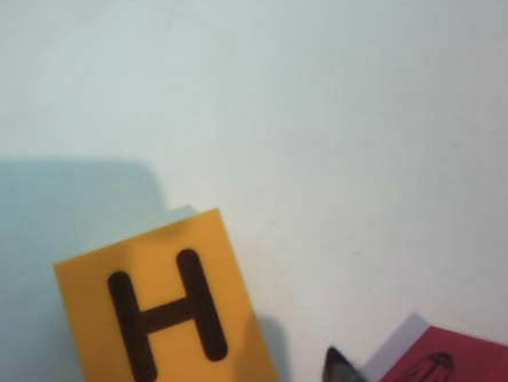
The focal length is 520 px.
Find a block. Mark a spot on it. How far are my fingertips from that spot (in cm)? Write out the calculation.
Where the fingertips would meet: at (142, 366), depth ≈ 9.5 cm
Block: at (166, 331), depth ≈ 14.2 cm
Forward = object depth - fingertip depth = 14.2 - 9.5 = 4.7 cm
Right of the fingertips ≈ 0.2 cm
Down from the fingertips ≈ 0.9 cm
Total distance = sqrt(forward^2 + right^2 + down^2) = sqrt(4.7^2 + 0.2^2 + 0.9^2) = 4.8 cm
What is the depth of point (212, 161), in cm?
20.3
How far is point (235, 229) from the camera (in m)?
0.20
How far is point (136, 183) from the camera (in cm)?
20.1
